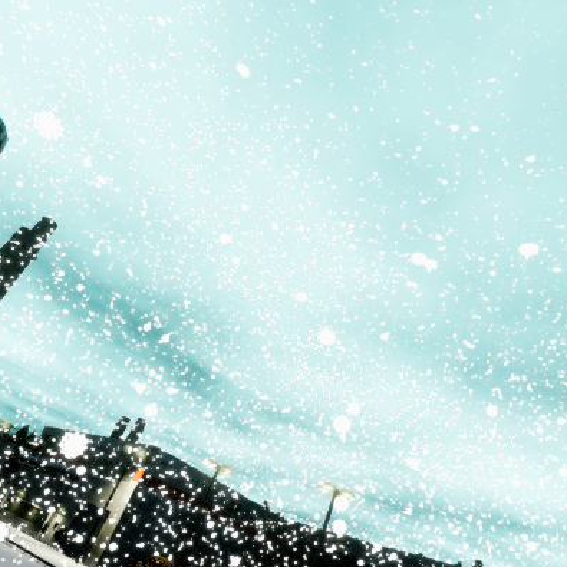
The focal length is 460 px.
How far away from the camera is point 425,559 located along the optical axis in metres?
41.9

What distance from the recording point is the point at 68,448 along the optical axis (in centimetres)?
315

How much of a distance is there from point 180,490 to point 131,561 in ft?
31.3

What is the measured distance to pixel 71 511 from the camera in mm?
43187

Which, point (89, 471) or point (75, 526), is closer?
point (75, 526)

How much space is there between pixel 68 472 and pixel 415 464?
49.3 m

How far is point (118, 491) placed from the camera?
41168 millimetres

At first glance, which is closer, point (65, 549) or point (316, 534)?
point (65, 549)

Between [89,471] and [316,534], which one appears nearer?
[89,471]

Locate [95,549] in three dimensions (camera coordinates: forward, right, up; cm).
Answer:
(3787, -1620, -2310)

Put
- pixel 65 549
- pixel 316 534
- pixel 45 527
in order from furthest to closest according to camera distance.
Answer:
pixel 316 534
pixel 45 527
pixel 65 549

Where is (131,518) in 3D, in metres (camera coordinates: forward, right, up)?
(39.43, -13.57, -21.24)

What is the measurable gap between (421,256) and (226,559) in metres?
52.2

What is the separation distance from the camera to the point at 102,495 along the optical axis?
138 feet

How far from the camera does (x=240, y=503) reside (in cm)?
4883

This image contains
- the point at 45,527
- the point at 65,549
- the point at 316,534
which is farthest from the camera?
the point at 316,534

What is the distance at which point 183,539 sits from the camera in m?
43.0

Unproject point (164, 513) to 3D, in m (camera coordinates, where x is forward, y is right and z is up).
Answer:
(41.93, -11.31, -22.09)

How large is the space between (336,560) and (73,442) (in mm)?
40583

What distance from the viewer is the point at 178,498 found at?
4333 centimetres

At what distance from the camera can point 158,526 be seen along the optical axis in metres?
41.3

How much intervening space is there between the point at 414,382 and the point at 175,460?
36112 millimetres

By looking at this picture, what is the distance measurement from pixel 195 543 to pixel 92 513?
10.5 metres
